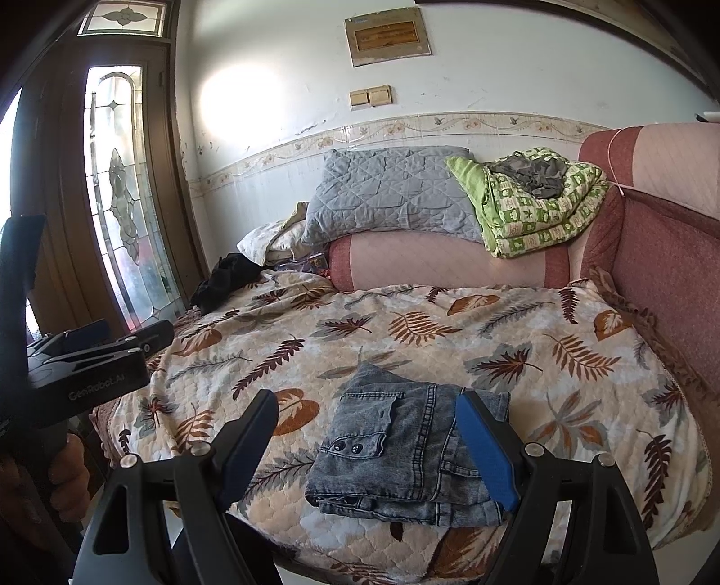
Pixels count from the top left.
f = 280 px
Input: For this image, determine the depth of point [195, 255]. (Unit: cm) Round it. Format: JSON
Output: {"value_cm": 129}
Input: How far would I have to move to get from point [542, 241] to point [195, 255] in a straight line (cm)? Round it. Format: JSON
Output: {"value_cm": 157}
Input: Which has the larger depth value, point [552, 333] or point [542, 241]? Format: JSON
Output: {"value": "point [542, 241]"}
